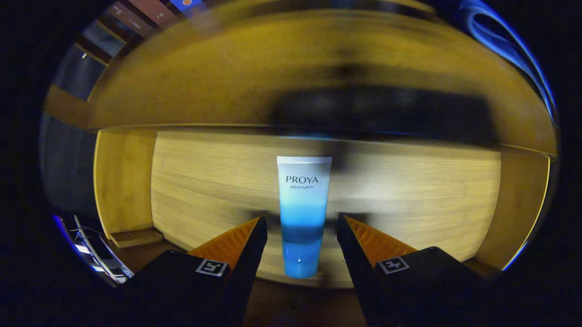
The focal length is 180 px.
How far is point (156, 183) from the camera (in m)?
0.189
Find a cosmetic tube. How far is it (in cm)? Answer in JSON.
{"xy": [302, 193], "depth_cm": 12.7}
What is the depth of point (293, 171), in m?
0.130
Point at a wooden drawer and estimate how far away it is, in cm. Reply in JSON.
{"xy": [412, 199], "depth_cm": 13.7}
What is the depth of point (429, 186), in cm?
13.6
